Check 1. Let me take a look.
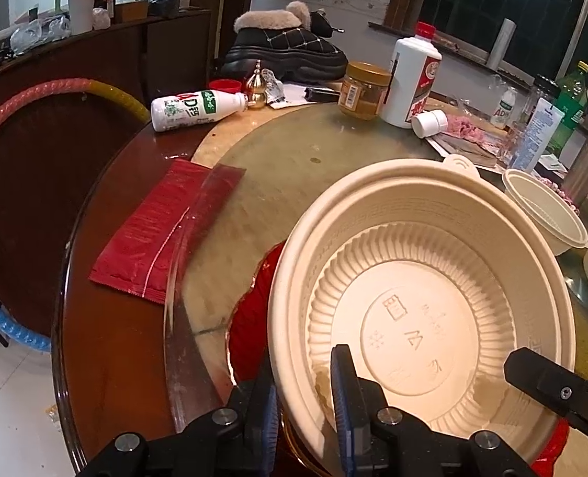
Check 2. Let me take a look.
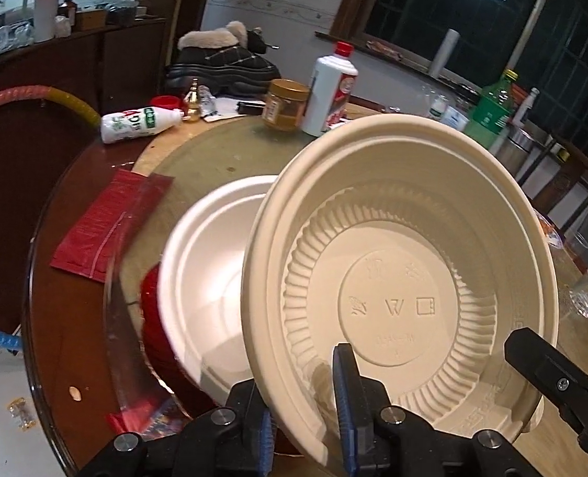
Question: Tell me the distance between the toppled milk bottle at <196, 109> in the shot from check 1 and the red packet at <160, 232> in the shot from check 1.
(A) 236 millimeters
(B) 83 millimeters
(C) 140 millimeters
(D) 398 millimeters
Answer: (A)

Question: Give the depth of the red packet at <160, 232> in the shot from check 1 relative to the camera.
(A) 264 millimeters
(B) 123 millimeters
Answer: (A)

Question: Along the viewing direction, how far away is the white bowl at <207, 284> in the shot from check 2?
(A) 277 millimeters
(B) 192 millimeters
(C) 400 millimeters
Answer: (B)

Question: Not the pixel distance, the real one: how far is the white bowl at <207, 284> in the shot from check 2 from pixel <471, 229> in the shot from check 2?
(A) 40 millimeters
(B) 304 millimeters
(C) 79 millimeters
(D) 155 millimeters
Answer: (D)

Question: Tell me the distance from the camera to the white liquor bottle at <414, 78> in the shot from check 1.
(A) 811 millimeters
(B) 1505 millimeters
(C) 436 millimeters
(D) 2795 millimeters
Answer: (C)

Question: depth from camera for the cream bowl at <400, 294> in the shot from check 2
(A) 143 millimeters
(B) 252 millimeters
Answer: (A)

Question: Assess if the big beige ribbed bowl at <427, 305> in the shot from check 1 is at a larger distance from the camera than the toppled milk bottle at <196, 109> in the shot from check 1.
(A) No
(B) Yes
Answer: (A)

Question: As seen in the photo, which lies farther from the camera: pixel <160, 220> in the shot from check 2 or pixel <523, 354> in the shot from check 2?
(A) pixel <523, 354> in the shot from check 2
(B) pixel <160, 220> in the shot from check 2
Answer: (B)

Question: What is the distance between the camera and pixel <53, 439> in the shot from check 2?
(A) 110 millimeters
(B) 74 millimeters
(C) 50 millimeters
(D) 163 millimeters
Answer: (D)

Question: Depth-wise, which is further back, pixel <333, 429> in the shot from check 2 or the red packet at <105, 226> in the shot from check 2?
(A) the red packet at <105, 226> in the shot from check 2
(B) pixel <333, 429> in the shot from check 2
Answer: (A)

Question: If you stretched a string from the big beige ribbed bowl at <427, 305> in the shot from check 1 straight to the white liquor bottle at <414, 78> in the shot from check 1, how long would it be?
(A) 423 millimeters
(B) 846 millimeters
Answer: (A)

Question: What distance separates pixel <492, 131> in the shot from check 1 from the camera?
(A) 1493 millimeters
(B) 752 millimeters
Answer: (B)

